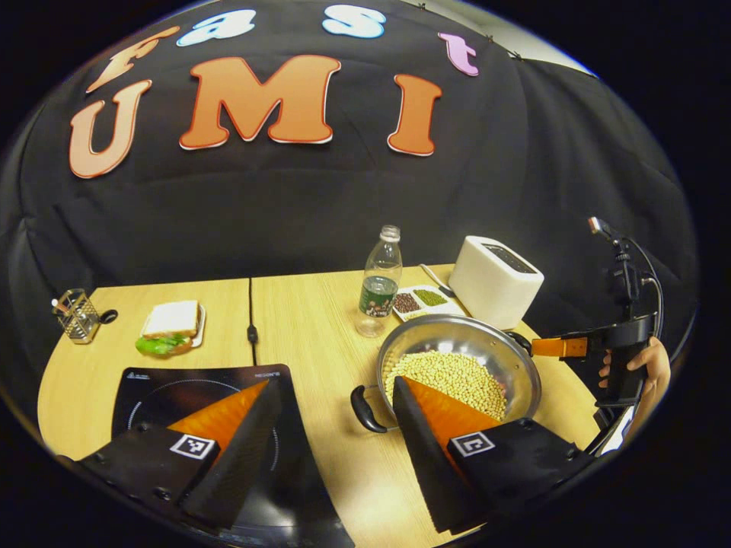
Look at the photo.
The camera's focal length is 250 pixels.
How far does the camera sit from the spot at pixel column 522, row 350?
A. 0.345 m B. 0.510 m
A. 0.345 m
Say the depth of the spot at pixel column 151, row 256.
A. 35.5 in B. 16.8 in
B. 16.8 in
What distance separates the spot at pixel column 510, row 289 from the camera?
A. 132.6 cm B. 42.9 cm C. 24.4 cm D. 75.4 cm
B. 42.9 cm
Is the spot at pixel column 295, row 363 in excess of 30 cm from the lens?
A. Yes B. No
A. Yes
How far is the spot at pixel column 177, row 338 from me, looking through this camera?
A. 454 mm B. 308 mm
B. 308 mm
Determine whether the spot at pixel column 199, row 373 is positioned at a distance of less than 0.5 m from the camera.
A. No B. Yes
B. Yes
